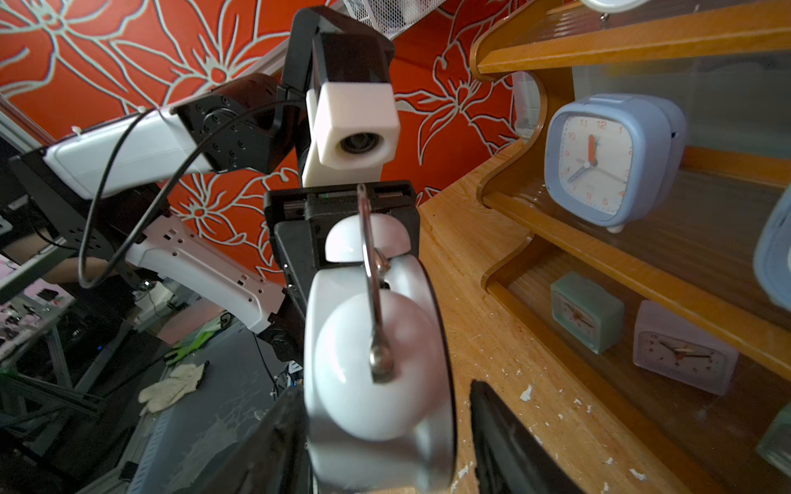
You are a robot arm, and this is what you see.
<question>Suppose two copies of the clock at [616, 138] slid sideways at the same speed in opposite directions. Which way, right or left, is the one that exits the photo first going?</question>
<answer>Right.</answer>
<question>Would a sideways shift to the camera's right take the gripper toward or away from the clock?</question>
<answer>Toward.</answer>
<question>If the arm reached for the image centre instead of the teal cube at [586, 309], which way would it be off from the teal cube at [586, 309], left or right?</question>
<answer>Left.</answer>
